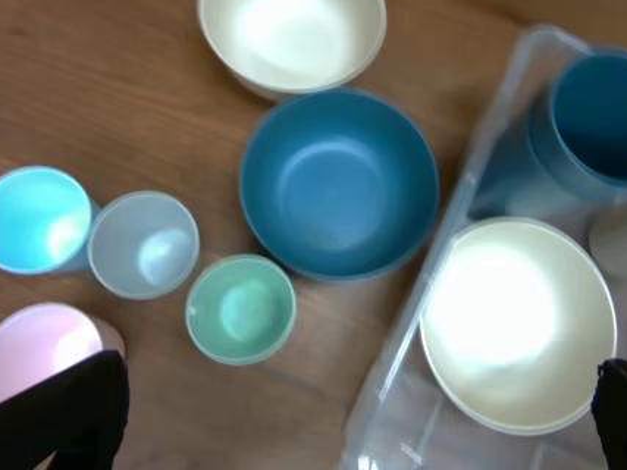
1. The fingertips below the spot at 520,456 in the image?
No.
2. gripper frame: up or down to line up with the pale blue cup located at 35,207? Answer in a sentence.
It's down.
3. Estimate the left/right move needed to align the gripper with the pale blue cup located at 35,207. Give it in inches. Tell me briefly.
Something like 11 inches to the left.
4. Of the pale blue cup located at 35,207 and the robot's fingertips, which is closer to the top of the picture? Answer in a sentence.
The pale blue cup located at 35,207 is closer to the top edge than the robot's fingertips.
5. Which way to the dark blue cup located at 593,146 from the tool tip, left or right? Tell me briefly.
My answer: right.
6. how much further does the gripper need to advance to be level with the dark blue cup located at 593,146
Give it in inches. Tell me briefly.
About 11 inches along the axis.
